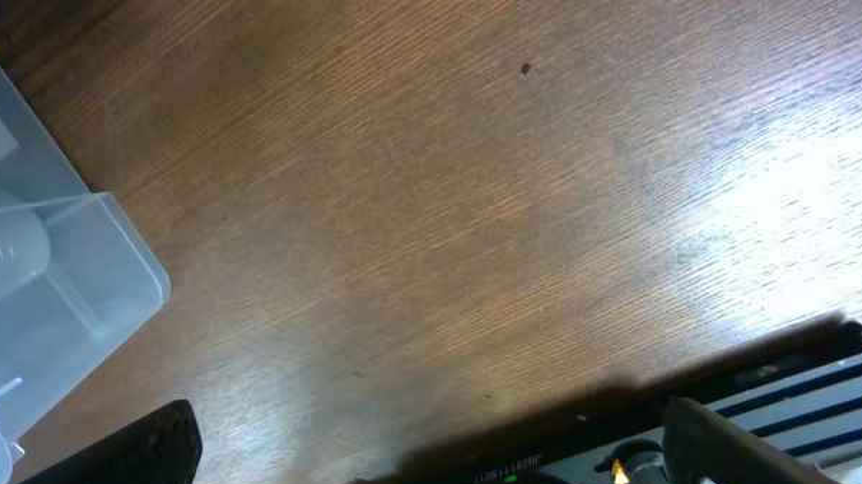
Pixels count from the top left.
### Say whether the container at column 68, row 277 is less than 500 millimetres from the pincer tips. Answer yes or no.
yes

